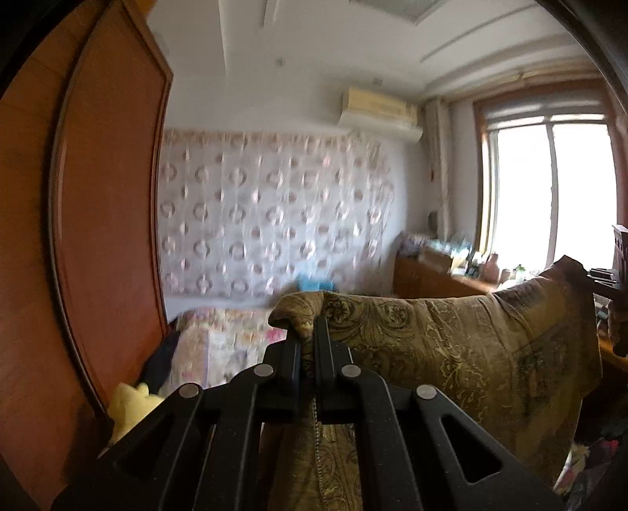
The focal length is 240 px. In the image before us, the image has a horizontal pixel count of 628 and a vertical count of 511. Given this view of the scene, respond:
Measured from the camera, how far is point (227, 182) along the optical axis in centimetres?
181.0

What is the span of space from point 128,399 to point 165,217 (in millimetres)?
1715

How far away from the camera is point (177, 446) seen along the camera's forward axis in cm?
4.3

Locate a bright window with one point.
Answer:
[550,189]

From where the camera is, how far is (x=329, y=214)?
2.08 metres

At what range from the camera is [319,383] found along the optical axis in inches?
3.01

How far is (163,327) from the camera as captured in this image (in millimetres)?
1043

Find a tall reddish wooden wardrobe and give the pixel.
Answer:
(98,236)

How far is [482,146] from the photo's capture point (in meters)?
1.54

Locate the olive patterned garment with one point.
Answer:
[451, 346]

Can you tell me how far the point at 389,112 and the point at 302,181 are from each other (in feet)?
3.56

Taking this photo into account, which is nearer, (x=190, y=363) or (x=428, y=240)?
(x=190, y=363)

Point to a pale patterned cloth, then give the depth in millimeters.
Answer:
[275,216], 1973 millimeters

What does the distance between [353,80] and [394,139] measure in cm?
72.1

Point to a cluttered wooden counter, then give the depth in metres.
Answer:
(440, 275), 1.774 metres

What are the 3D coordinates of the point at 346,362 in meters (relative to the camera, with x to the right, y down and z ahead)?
(0.015, 0.037, 0.086)

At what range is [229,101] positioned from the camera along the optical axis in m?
1.66

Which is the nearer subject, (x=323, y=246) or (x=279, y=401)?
(x=279, y=401)

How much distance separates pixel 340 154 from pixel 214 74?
1.40 metres

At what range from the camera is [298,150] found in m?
1.89

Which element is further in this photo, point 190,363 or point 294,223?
point 294,223

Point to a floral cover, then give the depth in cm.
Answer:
(232,342), 108.0 cm

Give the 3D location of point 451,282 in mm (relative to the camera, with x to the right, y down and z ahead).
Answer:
(1116, 131, 1645)
